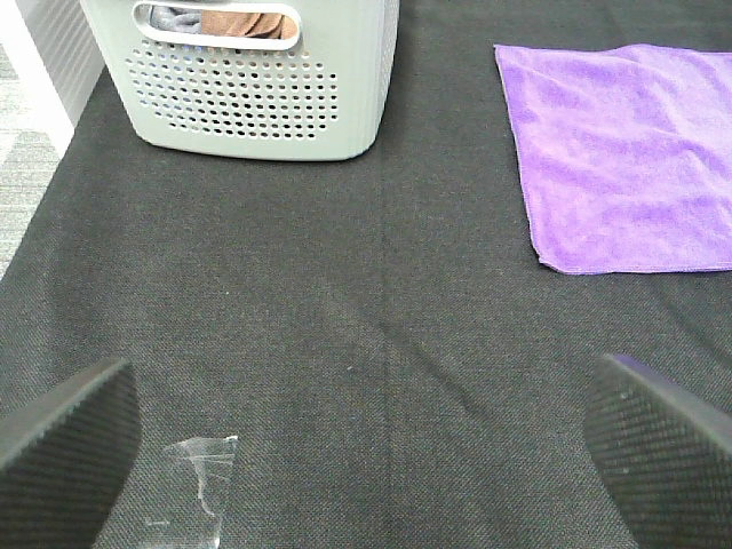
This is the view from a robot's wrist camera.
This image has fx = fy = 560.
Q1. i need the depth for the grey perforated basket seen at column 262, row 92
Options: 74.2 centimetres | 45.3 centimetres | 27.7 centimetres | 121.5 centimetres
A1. 45.3 centimetres

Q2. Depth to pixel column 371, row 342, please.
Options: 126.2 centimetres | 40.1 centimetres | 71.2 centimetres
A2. 40.1 centimetres

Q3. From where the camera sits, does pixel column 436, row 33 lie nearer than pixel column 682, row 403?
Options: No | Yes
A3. No

